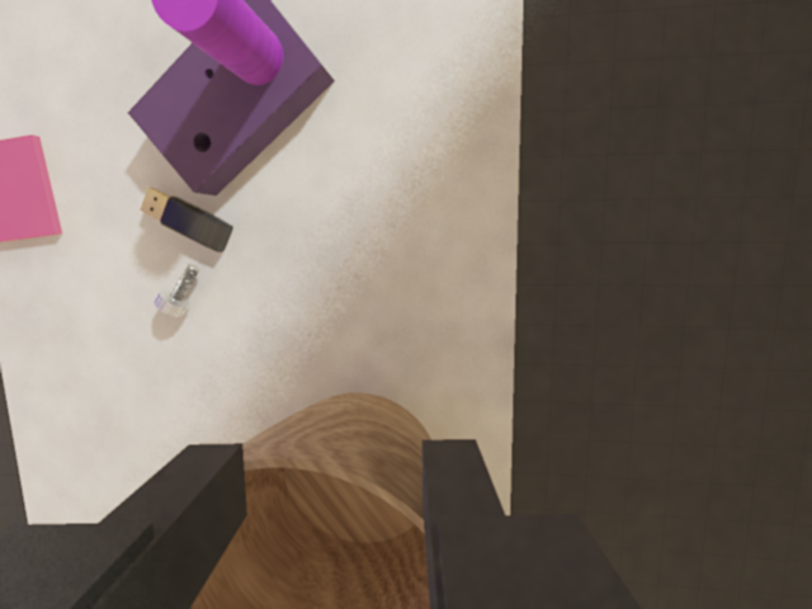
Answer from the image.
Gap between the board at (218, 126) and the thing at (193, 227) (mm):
8
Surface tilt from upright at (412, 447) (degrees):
10
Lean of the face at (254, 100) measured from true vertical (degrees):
90
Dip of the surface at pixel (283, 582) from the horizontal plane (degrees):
79
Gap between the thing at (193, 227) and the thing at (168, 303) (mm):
10
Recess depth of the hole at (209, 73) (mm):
4
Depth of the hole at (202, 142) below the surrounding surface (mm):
11
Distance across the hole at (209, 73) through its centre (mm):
4
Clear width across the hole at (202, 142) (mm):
8
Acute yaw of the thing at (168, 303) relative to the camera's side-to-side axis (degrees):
53
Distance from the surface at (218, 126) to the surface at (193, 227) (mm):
48
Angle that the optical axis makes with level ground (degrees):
78
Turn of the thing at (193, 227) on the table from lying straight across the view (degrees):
26
